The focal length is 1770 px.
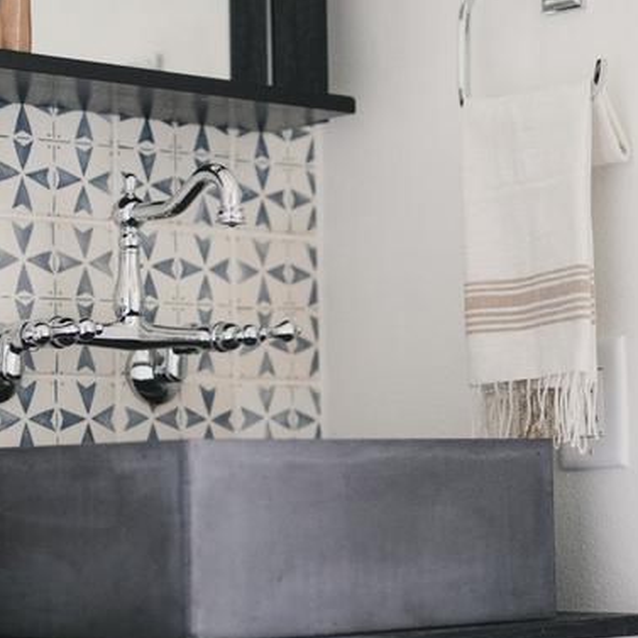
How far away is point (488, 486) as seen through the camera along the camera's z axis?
1685 mm

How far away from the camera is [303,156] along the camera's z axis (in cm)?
217

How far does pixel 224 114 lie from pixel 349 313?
29 centimetres

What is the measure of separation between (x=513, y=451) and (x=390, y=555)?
19cm

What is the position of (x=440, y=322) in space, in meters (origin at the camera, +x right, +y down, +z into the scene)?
(0.14, 0.00, 2.02)

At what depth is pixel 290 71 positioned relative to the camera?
2059 millimetres

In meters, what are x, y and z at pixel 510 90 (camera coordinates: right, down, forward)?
(0.21, -0.25, 1.94)

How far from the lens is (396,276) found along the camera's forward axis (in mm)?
2068

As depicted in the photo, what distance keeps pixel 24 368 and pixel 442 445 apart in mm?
496

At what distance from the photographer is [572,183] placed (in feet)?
5.81

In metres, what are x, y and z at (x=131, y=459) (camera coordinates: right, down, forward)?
(-0.16, 0.12, 1.51)

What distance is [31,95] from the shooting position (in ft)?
6.26

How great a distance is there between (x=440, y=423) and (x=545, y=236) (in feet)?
1.01

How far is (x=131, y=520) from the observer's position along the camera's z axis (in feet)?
4.95

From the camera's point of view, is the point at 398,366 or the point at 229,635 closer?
the point at 229,635

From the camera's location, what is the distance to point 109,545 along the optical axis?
1524mm

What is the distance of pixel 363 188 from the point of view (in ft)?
6.94

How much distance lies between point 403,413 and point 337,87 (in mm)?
411

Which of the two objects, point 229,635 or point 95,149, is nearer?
point 229,635

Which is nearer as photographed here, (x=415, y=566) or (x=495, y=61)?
(x=415, y=566)

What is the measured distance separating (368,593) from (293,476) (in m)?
0.13
